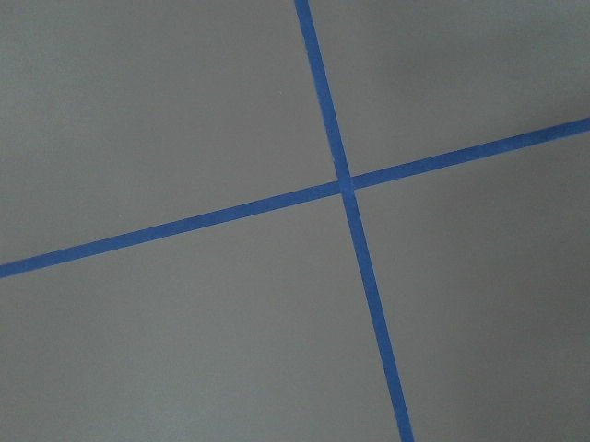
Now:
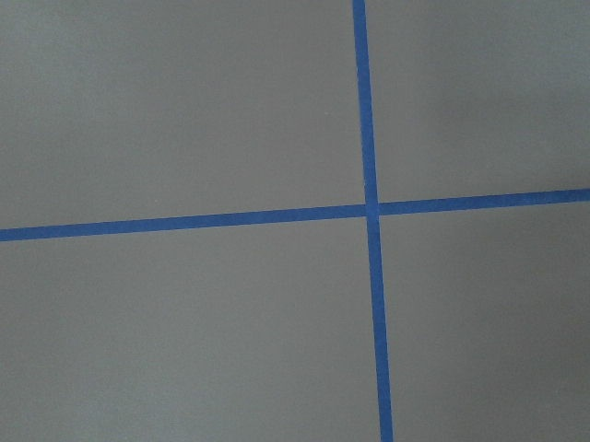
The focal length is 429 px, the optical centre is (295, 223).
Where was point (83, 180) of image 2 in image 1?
[42, 208]
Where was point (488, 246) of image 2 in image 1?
[472, 201]
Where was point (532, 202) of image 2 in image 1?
[510, 147]
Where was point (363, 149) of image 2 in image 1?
[325, 124]
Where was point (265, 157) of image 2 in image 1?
[225, 150]
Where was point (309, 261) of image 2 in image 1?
[290, 249]
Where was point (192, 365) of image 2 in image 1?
[190, 377]
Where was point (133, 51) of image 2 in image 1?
[67, 63]
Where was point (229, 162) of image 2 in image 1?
[188, 162]
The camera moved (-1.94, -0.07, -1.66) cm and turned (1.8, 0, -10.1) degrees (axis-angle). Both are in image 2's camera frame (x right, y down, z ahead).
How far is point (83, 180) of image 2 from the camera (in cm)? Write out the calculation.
Match in image 1: (42, 208)
Lens distortion: small
Corrected for the turn = (42, 208) rotated by (-1.8, 0, 10.1) degrees = (48, 177)
Shift in x = 48 - 83 = -35 px
Pixels from centre = 48 - 295 = -247 px
Depth = (focal length * move right - pixels from centre * move ahead) / shift = (429 * (-1.94) - (-247) * (-1.66)) / (-35) = (-832.26 - 410.02) / (-35) = -1242.28 / (-35) = 35.5 cm
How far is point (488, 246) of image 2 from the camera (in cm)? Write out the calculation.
Match in image 1: (472, 201)
Lens distortion: small
Corrected for the turn = (472, 201) rotated by (-1.8, 0, 10.1) degrees = (472, 246)
Shift in x = 472 - 488 = -16 px
Pixels from centre = 472 - 295 = 177 px
Depth = (focal length * move right - pixels from centre * move ahead) / shift = (429 * (-1.94) - 177 * (-1.66)) / (-16) = (-832.26 - (-293.82)) / (-16) = -538.44 / (-16) = 33.7 cm
